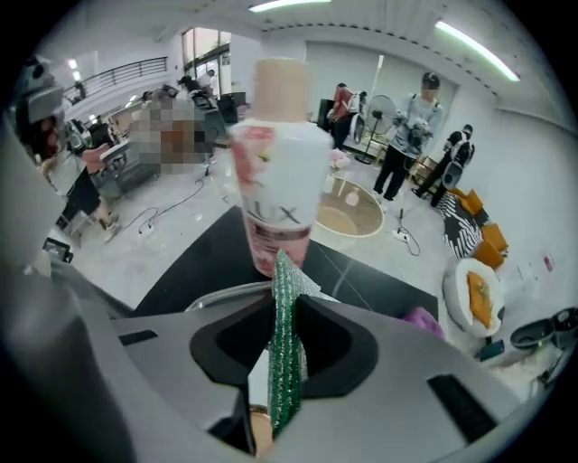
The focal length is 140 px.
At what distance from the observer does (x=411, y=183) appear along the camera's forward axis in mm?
2371

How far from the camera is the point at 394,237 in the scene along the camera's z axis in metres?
1.319

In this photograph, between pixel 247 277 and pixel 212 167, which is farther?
pixel 212 167

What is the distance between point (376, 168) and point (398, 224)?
1836 millimetres

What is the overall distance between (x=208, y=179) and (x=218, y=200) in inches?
22.43

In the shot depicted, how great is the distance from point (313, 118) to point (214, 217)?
362.4cm

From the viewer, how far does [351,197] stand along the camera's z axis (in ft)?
2.698

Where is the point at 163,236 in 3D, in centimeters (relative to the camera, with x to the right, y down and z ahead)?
(-127.1, 7.2, 109.8)

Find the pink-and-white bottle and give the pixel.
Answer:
(275,181)

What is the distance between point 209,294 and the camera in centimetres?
16.4

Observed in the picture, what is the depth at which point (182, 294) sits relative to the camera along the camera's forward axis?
169mm

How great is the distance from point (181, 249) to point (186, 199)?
2.490 feet

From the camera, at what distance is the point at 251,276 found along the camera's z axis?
7.94 inches

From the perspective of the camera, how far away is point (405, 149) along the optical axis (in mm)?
1066

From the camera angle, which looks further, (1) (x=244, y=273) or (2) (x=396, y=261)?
(2) (x=396, y=261)

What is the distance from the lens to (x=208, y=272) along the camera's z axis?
19.8 centimetres

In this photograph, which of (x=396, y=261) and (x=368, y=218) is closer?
(x=368, y=218)

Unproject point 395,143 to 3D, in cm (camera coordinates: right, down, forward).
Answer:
(118.8, -96.1, 113.7)
